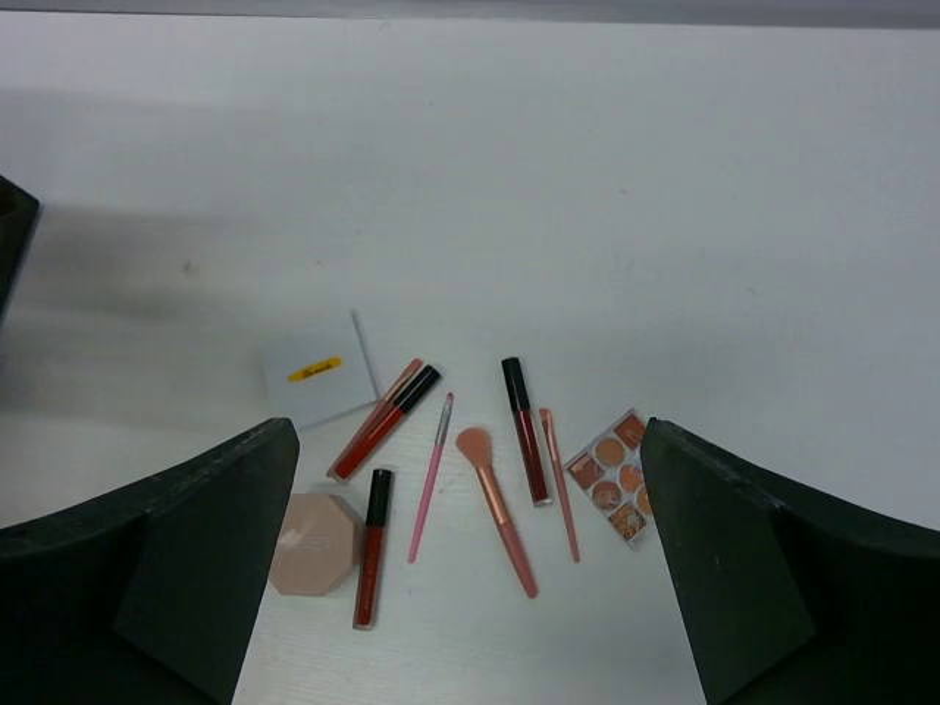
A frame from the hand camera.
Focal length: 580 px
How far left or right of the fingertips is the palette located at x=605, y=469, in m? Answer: 0.094 metres to the right
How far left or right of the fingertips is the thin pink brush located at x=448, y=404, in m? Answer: 0.013 metres to the left
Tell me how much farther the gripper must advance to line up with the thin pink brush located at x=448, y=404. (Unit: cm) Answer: roughly 16.0 centimetres
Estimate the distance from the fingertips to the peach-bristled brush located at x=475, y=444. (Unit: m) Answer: roughly 0.256 metres
